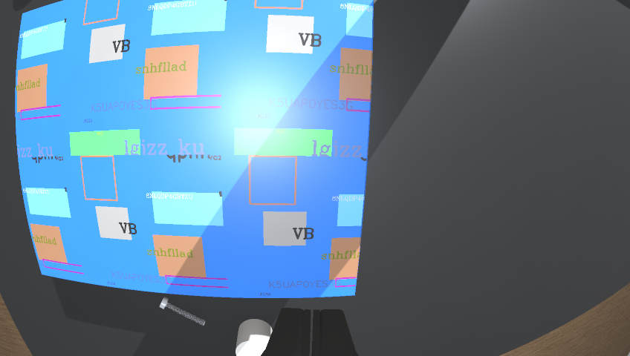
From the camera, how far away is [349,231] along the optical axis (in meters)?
0.156

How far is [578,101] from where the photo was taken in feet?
0.843

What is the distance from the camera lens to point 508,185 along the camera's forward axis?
26.5 centimetres

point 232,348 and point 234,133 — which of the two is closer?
point 234,133

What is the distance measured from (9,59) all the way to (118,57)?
21.9 centimetres

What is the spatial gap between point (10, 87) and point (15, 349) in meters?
2.175

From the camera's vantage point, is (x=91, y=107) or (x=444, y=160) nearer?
(x=91, y=107)

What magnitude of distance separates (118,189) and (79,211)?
3.2 centimetres

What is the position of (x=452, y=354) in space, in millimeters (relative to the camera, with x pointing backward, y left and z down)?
(-309, -170, 220)

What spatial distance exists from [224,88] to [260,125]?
2.4cm

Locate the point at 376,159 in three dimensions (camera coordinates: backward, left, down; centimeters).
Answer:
(-24.2, -4.9, -1.5)

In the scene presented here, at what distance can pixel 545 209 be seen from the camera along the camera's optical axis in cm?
28.0

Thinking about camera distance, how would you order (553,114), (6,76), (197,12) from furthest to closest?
(553,114), (6,76), (197,12)

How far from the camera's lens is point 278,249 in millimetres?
154

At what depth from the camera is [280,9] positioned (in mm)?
128

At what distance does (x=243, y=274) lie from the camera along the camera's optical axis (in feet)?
0.507

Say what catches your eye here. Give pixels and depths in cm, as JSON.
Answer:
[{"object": "bolt", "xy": [180, 311], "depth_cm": 24.5}, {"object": "box", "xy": [197, 143], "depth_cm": 13.7}, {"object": "cylinder", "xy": [252, 337], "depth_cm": 23.6}]

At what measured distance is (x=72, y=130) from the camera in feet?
0.414
